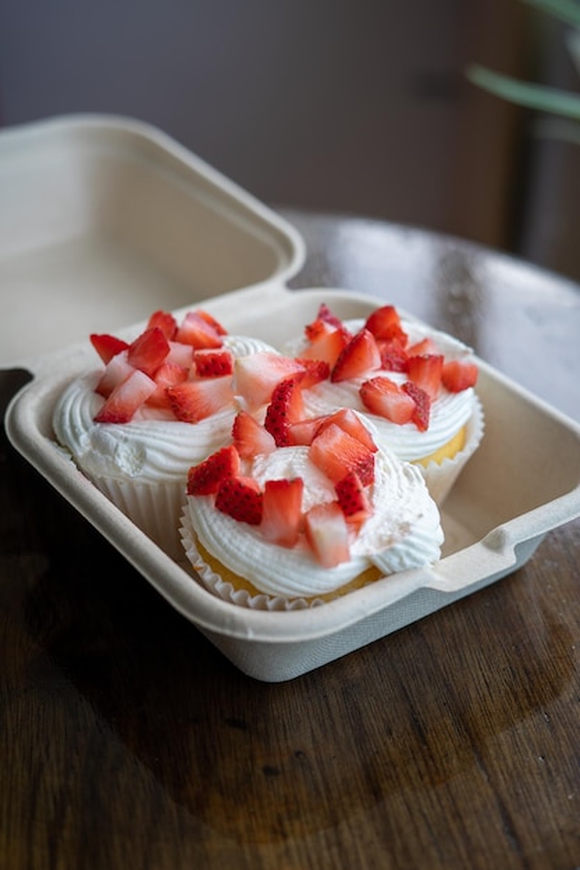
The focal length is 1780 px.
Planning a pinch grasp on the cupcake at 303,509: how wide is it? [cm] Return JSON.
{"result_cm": 6.9}
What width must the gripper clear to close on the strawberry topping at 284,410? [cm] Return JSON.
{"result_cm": 1.0}
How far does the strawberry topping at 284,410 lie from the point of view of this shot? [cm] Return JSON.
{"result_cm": 52.6}
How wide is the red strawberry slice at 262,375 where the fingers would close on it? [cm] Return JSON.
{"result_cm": 1.4}
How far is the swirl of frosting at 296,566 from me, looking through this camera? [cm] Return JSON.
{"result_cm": 48.1}
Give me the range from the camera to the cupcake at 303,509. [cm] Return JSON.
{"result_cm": 49.4}
